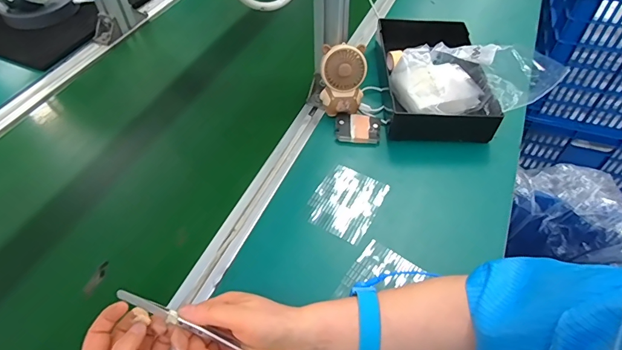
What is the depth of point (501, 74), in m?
0.584
